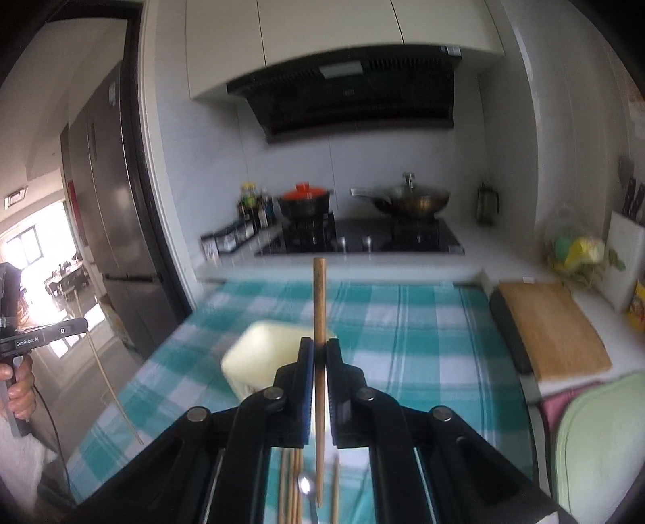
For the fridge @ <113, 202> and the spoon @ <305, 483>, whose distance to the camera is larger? The fridge.
